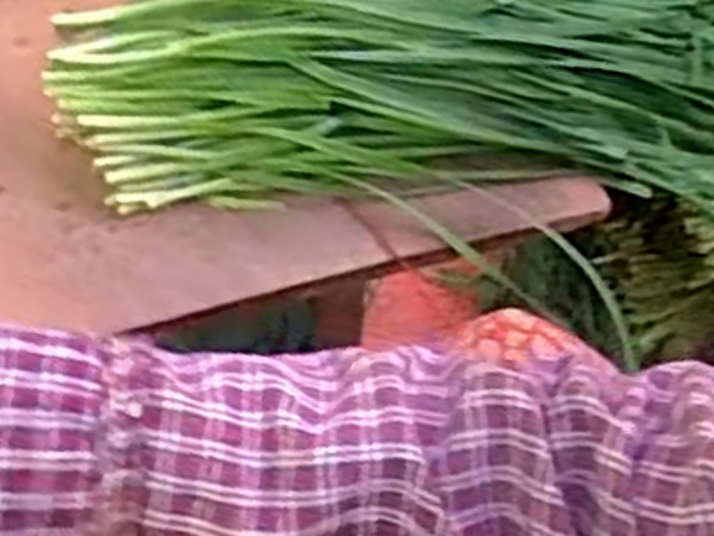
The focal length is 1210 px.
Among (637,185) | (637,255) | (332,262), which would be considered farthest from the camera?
(637,255)

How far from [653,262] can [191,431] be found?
0.700 metres

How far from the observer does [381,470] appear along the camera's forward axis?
1.132 feet

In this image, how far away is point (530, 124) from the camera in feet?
2.395

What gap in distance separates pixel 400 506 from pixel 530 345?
23.8 cm

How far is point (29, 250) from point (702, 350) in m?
0.552

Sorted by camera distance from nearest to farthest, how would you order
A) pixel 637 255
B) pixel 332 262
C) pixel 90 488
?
1. pixel 90 488
2. pixel 332 262
3. pixel 637 255

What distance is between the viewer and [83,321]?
664mm

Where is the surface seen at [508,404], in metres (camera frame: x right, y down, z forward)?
(0.044, 0.040, 0.356)

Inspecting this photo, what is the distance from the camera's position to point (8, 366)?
33.5 cm

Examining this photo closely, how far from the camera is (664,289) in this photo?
38.50 inches

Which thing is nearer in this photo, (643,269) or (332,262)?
(332,262)

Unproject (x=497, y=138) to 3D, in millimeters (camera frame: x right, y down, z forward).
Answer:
(85, -78, 725)

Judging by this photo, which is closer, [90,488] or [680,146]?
[90,488]

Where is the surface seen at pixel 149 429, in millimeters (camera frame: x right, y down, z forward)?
(-58, 45, 339)

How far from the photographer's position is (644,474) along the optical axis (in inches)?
13.53

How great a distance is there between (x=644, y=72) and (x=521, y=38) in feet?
0.291

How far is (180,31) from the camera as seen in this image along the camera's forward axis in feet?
2.261

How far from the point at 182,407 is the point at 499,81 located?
436mm

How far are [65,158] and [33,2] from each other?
16.8cm

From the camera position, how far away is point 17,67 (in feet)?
2.629

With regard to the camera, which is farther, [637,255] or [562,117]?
[637,255]

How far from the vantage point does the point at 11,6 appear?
0.846 meters
